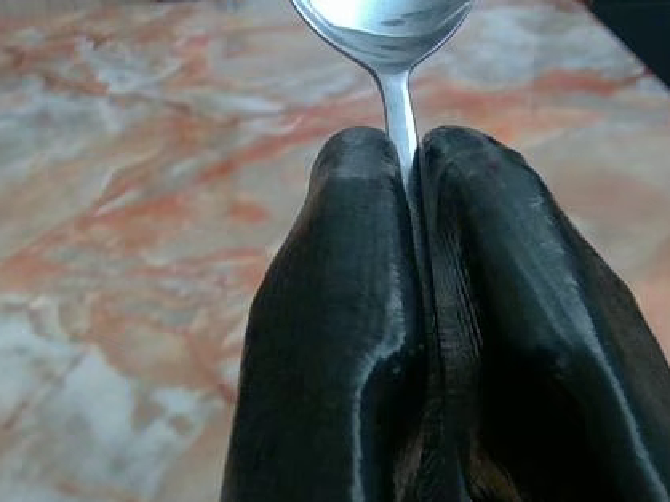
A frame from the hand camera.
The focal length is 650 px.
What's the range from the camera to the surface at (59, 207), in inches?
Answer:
15.1 inches
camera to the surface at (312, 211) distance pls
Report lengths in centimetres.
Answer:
7.5 centimetres
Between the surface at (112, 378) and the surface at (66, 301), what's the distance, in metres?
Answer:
0.065 metres
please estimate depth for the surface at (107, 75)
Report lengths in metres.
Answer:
0.604 metres
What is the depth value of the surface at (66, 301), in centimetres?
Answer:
30.1 centimetres
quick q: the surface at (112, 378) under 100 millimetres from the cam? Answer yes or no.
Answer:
no
